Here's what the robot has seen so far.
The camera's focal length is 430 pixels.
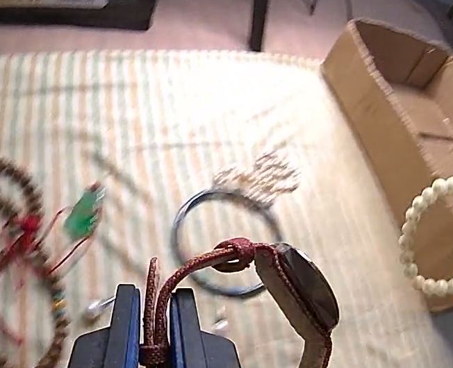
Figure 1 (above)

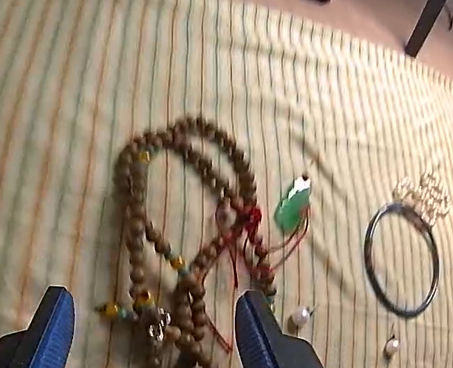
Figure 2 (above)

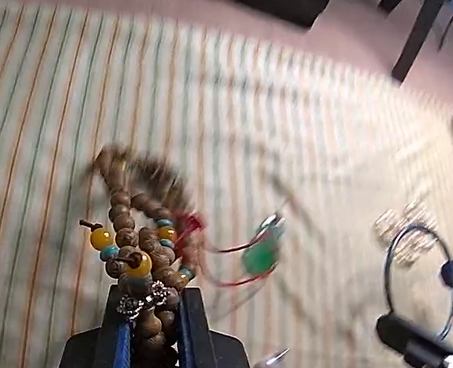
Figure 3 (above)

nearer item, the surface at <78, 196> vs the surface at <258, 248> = surface at <78, 196>
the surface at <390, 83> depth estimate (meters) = 0.35
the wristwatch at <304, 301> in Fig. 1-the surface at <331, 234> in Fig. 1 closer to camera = wristwatch at <304, 301> in Fig. 1
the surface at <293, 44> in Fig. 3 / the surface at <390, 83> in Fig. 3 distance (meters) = 0.10
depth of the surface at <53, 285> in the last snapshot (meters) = 0.16
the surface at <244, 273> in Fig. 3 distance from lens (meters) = 0.21
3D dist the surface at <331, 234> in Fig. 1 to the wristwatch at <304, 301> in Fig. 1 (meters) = 0.18
